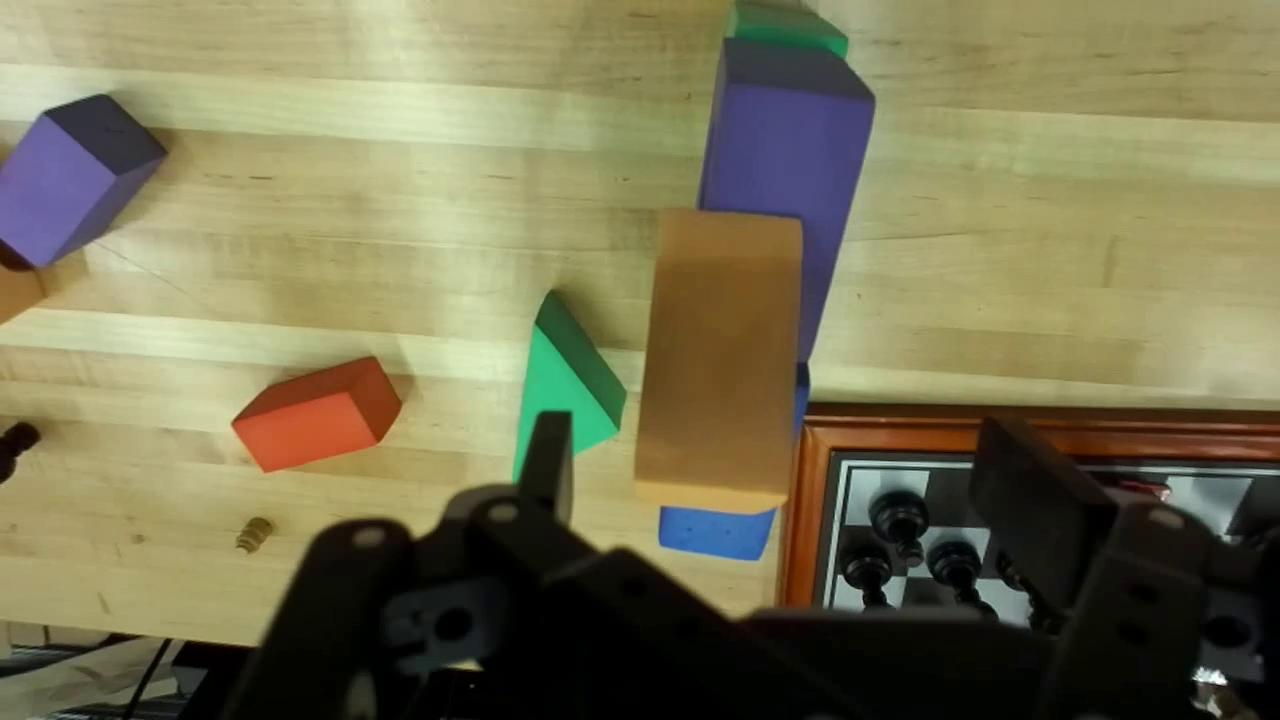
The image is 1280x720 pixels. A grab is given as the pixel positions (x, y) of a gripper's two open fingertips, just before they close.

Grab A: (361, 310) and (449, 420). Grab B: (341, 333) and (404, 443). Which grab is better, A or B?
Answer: B

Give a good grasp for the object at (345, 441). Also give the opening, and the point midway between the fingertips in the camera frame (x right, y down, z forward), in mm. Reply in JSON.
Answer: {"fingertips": [[270, 346], [352, 462]], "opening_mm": 84, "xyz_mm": [-187, 26, 419]}

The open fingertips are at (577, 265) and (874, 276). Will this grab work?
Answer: Yes

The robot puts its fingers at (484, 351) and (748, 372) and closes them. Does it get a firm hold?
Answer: No

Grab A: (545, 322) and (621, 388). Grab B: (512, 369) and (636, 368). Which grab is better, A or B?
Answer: B

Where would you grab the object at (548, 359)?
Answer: [[514, 389], [608, 339]]

